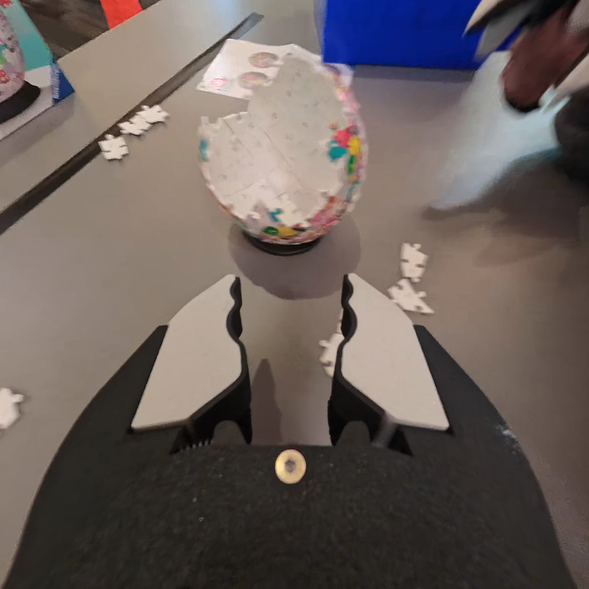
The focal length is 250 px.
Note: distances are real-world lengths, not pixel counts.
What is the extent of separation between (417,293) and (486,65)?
0.474m

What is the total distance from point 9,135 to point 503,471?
0.505m

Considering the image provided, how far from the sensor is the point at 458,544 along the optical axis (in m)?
0.040

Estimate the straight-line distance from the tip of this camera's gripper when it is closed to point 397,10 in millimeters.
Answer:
448

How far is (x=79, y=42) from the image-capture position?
1520 mm

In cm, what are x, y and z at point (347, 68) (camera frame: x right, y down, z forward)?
(8.4, -35.8, 39.2)

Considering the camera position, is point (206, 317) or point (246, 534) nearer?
point (246, 534)

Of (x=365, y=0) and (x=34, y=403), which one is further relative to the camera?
(x=365, y=0)

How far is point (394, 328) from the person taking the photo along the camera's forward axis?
89mm

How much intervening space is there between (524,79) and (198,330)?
13.60 inches

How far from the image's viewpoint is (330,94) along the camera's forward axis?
0.154 m

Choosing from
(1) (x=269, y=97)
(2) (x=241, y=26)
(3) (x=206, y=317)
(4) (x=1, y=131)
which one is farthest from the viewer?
(2) (x=241, y=26)

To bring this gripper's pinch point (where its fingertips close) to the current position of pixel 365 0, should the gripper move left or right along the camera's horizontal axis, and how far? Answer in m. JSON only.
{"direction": "right", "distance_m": 0.095}

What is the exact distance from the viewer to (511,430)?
7.72 inches

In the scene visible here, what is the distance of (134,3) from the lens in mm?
1290

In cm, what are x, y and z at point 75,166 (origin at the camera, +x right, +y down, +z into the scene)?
(-24.8, -14.4, 27.9)

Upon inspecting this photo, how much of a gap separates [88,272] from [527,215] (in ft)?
1.553

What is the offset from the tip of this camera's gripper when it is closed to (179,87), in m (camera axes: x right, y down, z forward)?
(-0.161, -0.281, 0.204)

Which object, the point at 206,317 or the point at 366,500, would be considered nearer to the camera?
the point at 366,500

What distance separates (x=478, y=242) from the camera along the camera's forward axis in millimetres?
269

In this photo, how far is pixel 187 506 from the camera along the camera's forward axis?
0.044m

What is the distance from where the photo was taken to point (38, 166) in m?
0.276

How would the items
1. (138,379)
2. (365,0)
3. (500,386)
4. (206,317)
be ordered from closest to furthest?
1. (138,379)
2. (206,317)
3. (500,386)
4. (365,0)

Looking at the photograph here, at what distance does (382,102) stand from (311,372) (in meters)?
0.398

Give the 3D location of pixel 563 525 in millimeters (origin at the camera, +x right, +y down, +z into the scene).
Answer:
(189, 162, 174)

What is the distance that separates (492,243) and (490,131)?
0.201m

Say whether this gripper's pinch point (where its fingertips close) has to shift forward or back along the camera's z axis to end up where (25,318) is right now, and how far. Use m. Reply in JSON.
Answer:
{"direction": "forward", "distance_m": 0.066}
